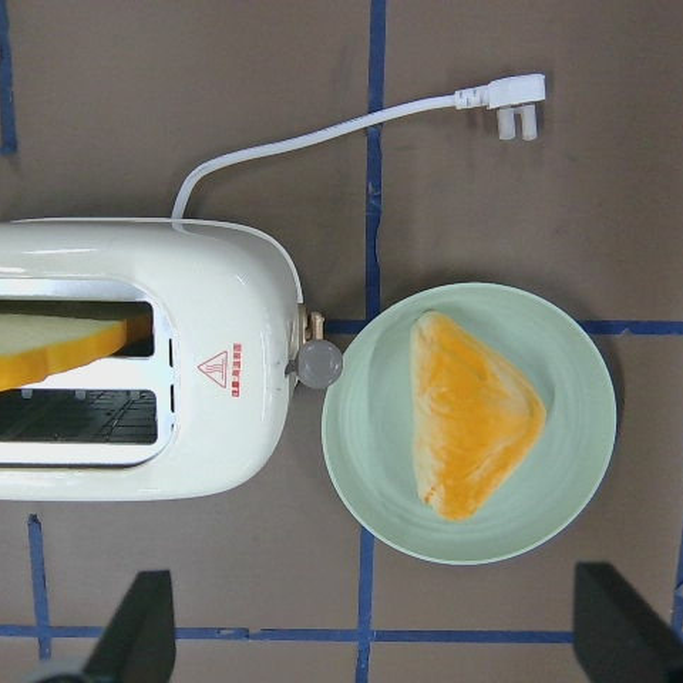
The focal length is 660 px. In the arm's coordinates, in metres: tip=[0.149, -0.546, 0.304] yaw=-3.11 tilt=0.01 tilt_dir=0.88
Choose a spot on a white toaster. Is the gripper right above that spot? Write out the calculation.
White toaster: at (177, 416)
Where the gripper would land: (343, 375)
Error right in the image ≈ -0.079 m
Error up in the image ≈ 0.007 m (measured parallel to the ground, though from here the point appears below the landing spot)
Image right, in the arm's axes = (cos(yaw), sin(yaw)) = (cos(-3.11), sin(-3.11)) = (-1.000, -0.032)
Image up, in the arm's axes = (-sin(yaw), cos(yaw)) = (0.032, -1.000)
Move = error right * image right + error up * image up = -0.079 * (-1.000, -0.032) + 0.007 * (0.032, -1.000) = (0.079, -0.004) m
Target = tip + move = (0.149, -0.546) + (0.079, -0.004) = (0.228, -0.550) m
Distance to move = sqrt(0.079^2 + (-0.004)^2) = 0.079 m
Lined up (within 0.02 m)? 0.079 >= 0.02, so no
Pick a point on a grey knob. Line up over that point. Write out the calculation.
Grey knob: at (319, 362)
Where the gripper would land: (343, 375)
Error right in the image ≈ -0.013 m
Error up in the image ≈ 0.028 m
Image right, in the arm's axes = (cos(yaw), sin(yaw)) = (cos(-3.11), sin(-3.11)) = (-1.000, -0.032)
Image up, in the arm's axes = (-sin(yaw), cos(yaw)) = (0.032, -1.000)
Move = error right * image right + error up * image up = -0.013 * (-1.000, -0.032) + 0.028 * (0.032, -1.000) = (0.014, -0.028) m
Target = tip + move = (0.149, -0.546) + (0.014, -0.028) = (0.163, -0.574) m
Distance to move = sqrt(0.014^2 + (-0.028)^2) = 0.031 m
Lined up to begin with (within 0.02 m)? 0.031 >= 0.02, so no
